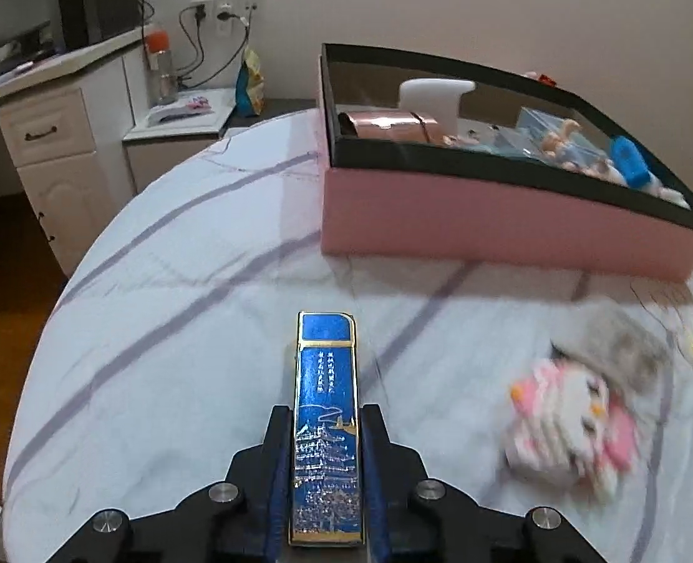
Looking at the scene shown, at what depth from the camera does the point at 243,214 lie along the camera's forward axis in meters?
0.193

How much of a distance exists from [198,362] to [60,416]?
0.190 feet

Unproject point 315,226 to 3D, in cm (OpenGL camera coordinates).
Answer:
(-1.5, 2.8, -19.3)

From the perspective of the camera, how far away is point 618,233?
0.590 feet

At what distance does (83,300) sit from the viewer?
0.470ft

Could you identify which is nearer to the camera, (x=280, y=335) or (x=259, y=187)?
(x=280, y=335)

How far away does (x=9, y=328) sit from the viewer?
0.914m

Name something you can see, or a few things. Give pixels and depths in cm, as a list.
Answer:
- desk (38, 115): 66.2 cm

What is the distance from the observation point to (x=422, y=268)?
7.07 inches

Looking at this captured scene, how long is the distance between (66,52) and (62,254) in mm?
644

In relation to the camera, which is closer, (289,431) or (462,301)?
(289,431)

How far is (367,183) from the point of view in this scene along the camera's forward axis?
6.14 inches

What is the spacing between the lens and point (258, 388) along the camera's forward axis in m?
0.124

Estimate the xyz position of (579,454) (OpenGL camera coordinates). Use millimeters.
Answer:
(75, -52, -97)

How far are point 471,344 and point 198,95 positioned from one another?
4.181 ft

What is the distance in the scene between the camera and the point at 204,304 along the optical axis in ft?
0.482

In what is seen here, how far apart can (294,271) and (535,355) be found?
0.365ft
